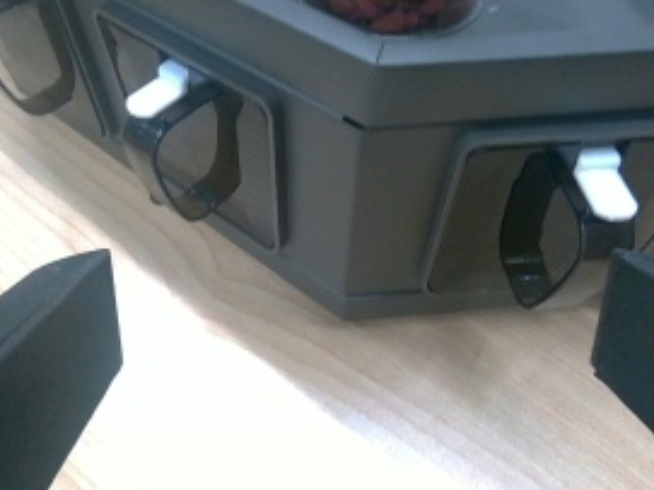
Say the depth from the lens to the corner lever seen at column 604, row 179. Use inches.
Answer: 5.9 inches
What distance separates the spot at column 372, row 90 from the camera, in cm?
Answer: 12.7 centimetres
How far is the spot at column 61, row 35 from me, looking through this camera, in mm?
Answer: 215 millimetres
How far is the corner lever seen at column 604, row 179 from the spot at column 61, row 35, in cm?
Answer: 21.3 centimetres
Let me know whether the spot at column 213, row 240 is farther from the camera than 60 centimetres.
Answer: No
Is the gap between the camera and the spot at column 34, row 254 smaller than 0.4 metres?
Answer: Yes
